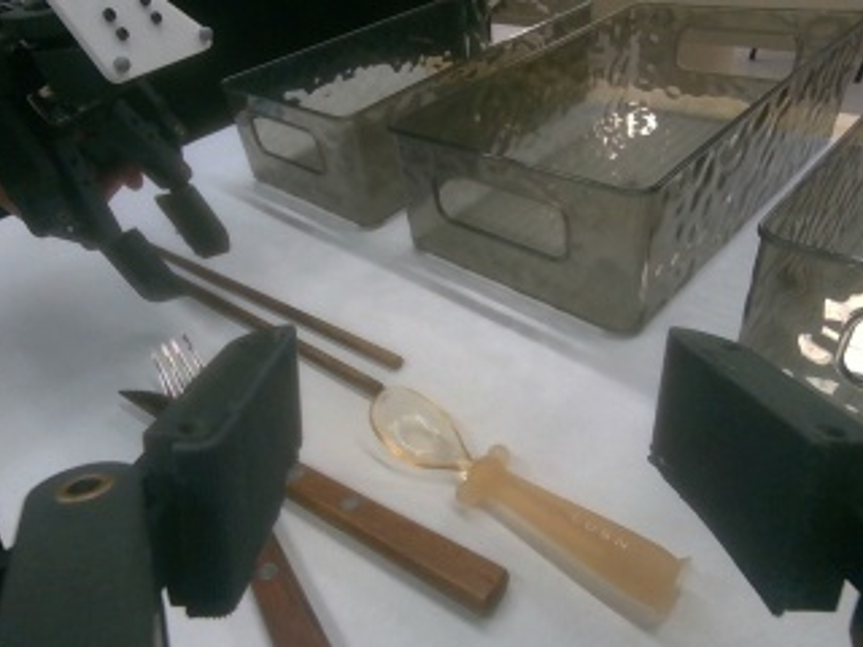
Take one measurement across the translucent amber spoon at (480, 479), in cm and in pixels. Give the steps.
True span ≈ 13.6 cm
Edges: (373, 411), (672, 600)
Span in the image = sqrt((672 - 373)^2 + (600 - 411)^2) = 354 px
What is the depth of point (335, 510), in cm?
21.1
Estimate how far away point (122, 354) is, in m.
0.319
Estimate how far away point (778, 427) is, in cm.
7.4
